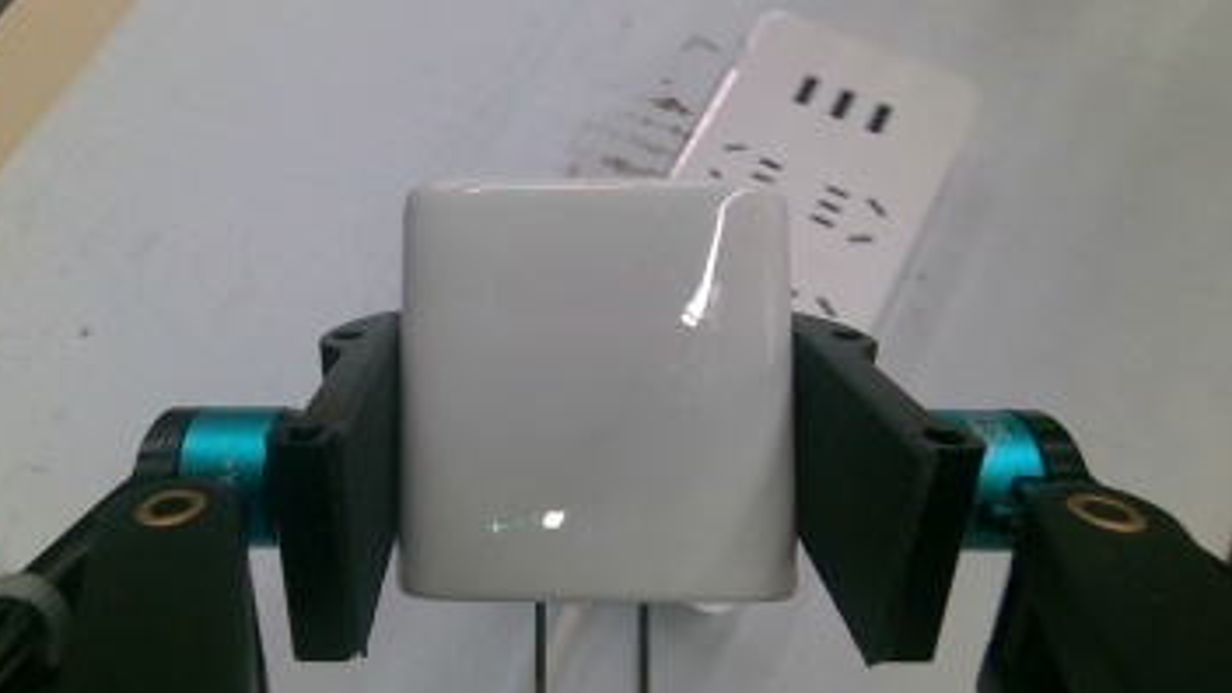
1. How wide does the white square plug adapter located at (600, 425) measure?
48 millimetres
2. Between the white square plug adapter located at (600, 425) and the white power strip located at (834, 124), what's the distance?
239 millimetres
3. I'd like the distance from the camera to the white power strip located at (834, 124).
283 millimetres
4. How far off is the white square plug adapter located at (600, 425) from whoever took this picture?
93 millimetres
